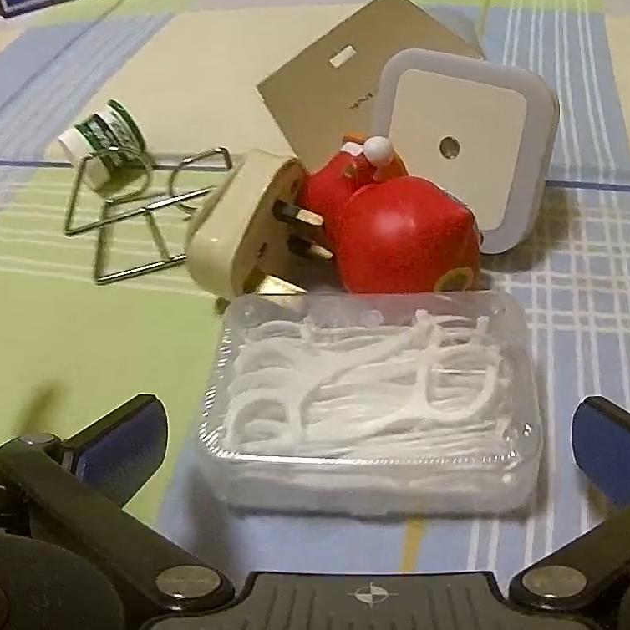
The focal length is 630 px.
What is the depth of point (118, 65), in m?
0.357
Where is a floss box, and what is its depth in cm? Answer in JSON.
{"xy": [262, 468], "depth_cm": 14.4}
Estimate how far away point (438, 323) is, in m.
0.167
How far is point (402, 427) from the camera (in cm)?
14.9
